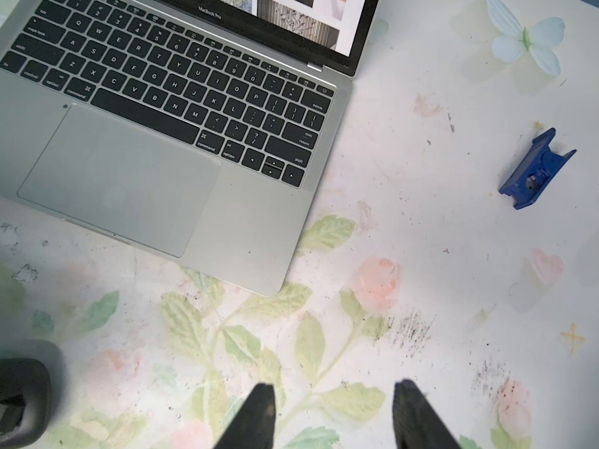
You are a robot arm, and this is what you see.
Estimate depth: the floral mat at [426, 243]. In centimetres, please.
About 27.9 cm from the camera.

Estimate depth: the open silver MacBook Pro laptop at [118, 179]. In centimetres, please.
About 27.4 cm from the camera.

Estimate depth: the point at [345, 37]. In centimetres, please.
About 27.3 cm from the camera.

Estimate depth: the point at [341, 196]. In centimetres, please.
About 28.4 cm from the camera.

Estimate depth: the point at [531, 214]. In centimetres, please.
About 29.1 cm from the camera.

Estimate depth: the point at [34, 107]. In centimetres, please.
About 28.4 cm from the camera.

